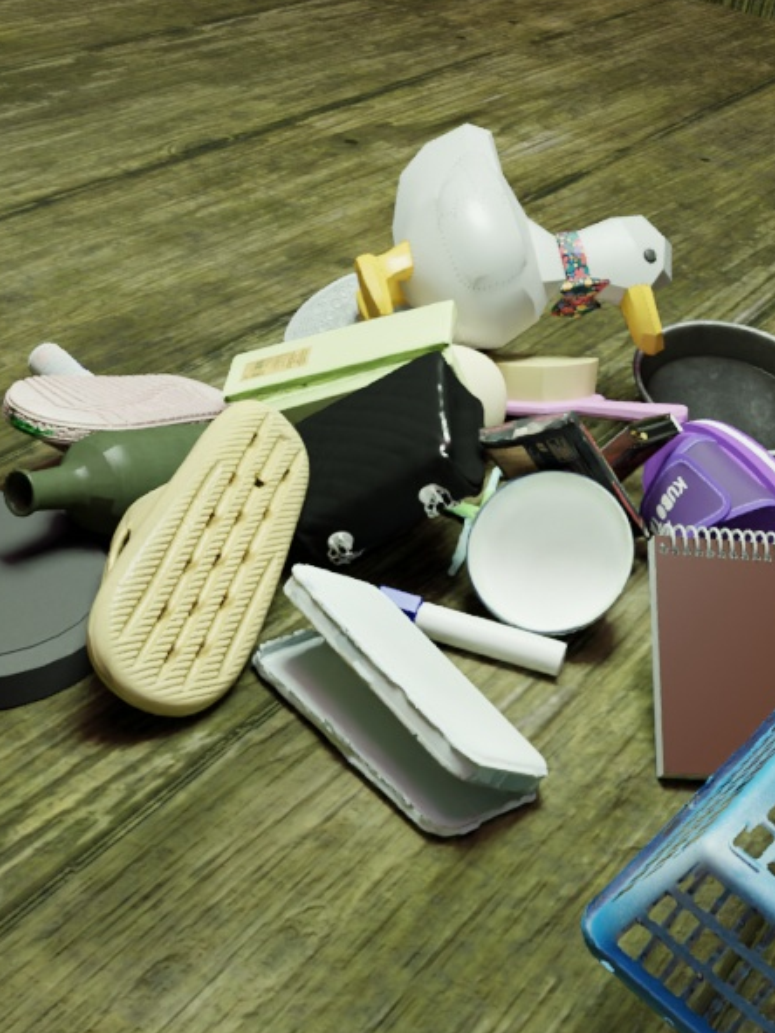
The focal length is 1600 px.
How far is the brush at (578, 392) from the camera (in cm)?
133.9
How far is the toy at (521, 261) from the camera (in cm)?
135.3
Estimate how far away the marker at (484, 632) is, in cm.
109.9
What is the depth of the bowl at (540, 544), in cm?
114.1
